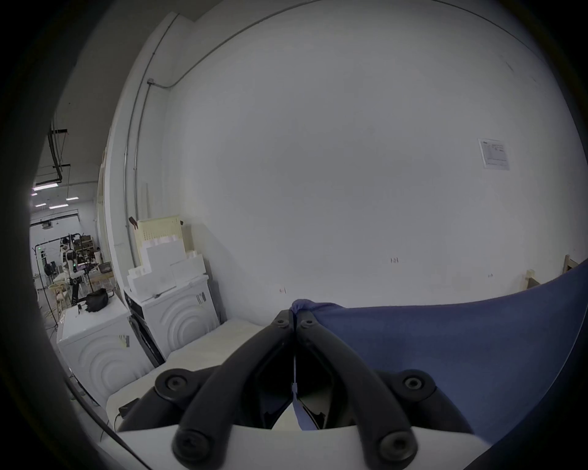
The spot at pixel (171, 285) appears at a camera distance of 94 cm.
The spot at pixel (244, 169) appears at a camera distance of 102 cm.
The spot at pixel (249, 287) appears at a camera distance of 116 cm.
The spot at pixel (156, 309) appears at a camera distance of 76 cm.
The spot at pixel (201, 141) appears at a camera distance of 116 cm.
The spot at pixel (336, 166) appears at a camera distance of 79 cm.
In camera coordinates, the spot at pixel (263, 245) has a depth of 105 cm.
The actual distance between the spot at pixel (201, 141) and the spot at pixel (263, 245) is close to 102 cm.
